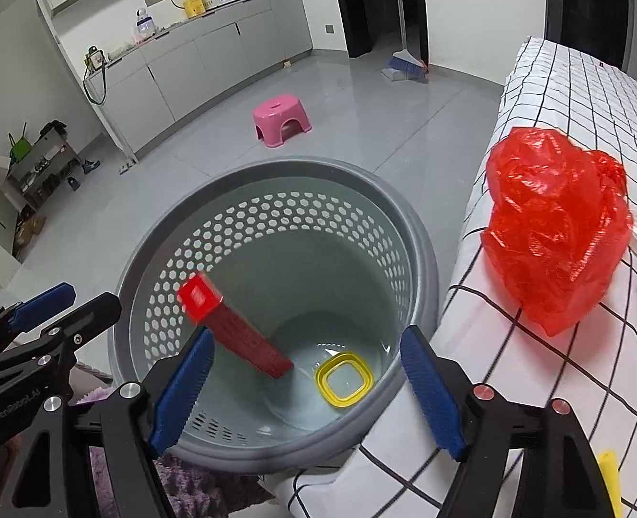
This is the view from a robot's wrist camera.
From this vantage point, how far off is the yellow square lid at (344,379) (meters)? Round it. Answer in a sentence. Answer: I'd say 0.38 m.
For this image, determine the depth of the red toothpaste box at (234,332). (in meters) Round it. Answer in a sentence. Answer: I'd estimate 0.29 m.
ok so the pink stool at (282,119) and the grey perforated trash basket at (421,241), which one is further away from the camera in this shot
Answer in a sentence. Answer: The pink stool is more distant.
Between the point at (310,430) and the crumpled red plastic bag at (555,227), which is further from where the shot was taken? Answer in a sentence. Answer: I'd go with the point at (310,430).
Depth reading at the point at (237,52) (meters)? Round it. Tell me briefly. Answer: Depth: 1.99 m.
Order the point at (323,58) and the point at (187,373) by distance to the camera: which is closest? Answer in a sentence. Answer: The point at (187,373) is the nearer one.
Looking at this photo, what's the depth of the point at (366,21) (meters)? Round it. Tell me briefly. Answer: 2.16 m, roughly.
